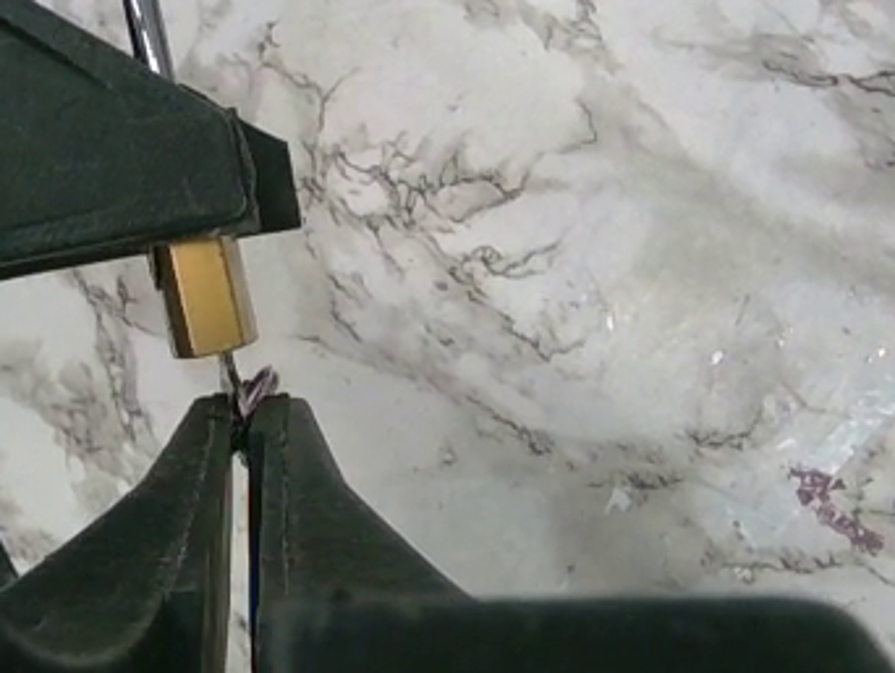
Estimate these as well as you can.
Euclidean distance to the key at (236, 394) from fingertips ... 0.9 cm
